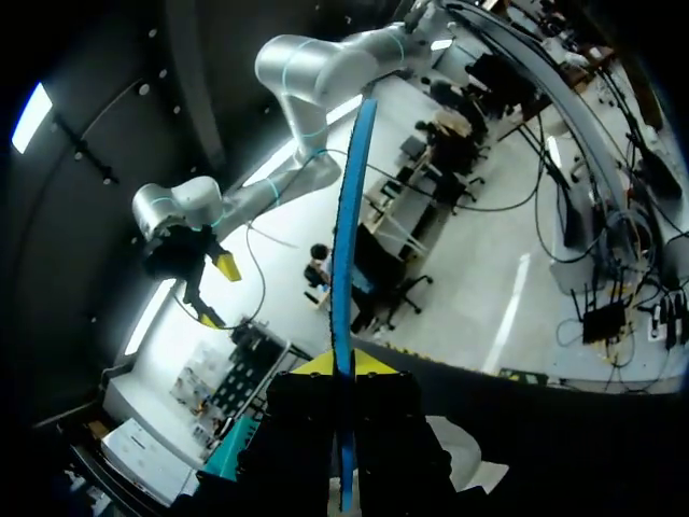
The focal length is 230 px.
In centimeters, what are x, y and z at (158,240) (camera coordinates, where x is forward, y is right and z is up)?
(25.2, -27.5, 3.5)

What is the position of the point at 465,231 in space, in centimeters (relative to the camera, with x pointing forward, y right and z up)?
(221.0, 131.1, 36.4)

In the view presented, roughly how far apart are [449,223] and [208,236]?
2.968 meters

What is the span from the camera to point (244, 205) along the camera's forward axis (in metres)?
0.533

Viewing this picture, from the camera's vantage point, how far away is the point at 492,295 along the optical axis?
1.273 m

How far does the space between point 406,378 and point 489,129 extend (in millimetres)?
5085

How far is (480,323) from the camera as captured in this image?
1.222 meters

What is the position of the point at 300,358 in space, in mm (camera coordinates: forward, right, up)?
(2856, -596, -1265)

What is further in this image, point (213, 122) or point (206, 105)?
point (213, 122)

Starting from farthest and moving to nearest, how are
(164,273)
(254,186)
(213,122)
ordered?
(213,122) > (254,186) > (164,273)

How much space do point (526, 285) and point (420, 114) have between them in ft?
14.646

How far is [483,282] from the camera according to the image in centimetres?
144.8

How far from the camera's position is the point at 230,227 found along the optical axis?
0.528 metres

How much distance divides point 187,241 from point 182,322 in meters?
3.233

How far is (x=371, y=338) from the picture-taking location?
8.085 ft

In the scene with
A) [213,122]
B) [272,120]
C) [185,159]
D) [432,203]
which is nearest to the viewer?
[213,122]

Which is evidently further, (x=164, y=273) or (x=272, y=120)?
(x=272, y=120)

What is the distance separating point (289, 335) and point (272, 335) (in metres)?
0.369

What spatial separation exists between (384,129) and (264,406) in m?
5.283

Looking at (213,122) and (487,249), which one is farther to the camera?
(213,122)

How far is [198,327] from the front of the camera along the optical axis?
263.8 cm

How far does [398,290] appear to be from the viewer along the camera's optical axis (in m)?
2.288

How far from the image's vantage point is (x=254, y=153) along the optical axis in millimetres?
2922
